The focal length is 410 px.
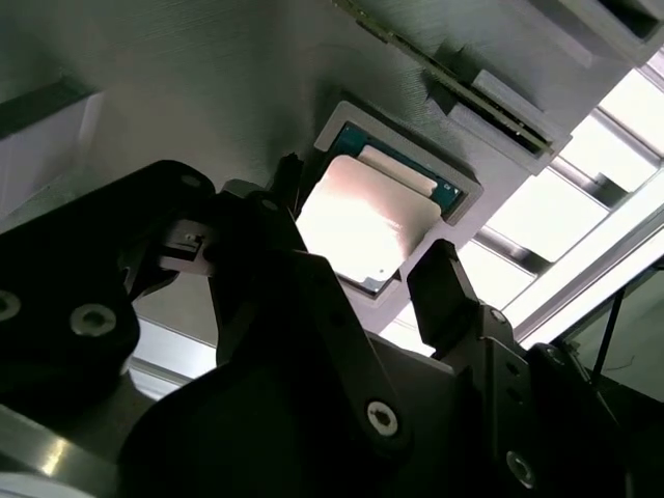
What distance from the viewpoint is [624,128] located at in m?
0.14

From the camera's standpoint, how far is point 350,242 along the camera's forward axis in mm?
149

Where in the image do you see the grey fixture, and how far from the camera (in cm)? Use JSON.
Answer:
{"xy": [209, 93], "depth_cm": 13.4}

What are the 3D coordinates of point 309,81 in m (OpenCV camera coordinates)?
(-0.007, -0.053, 0.131)

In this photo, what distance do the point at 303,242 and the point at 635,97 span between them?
0.13m

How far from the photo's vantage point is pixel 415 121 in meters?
0.14

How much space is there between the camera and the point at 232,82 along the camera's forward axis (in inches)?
5.19

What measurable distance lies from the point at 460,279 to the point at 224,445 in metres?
0.09

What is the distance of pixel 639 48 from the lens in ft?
0.34

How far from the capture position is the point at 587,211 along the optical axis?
163 millimetres

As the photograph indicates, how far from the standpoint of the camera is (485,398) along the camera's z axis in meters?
0.08

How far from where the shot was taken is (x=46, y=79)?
132mm

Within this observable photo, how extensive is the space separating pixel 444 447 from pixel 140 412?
52 mm

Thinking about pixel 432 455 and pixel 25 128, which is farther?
pixel 25 128

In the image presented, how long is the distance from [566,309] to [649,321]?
4.160 ft

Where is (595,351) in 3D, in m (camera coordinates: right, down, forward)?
(0.774, 0.309, 1.191)

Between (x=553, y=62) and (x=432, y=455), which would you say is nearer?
(x=432, y=455)

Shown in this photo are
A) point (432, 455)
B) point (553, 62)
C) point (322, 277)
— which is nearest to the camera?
point (432, 455)

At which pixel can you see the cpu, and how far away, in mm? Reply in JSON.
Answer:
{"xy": [358, 222], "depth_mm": 144}
